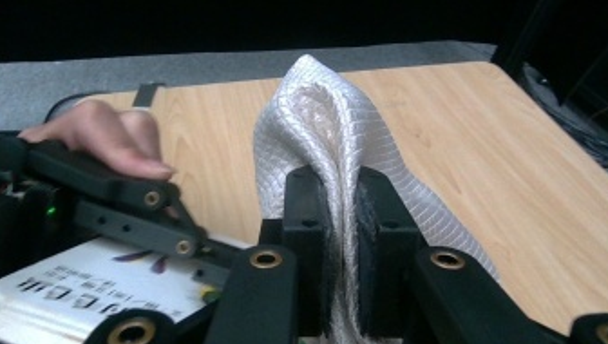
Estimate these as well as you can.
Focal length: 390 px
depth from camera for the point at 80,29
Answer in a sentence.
Relative to the camera, the point at 80,29 sits at a depth of 117 cm.
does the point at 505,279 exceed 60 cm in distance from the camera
no
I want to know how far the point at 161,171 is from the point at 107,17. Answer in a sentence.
The direct distance between the point at 161,171 and the point at 107,17 works out to 119 cm.
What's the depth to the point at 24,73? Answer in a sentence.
The depth of the point at 24,73 is 141 cm.
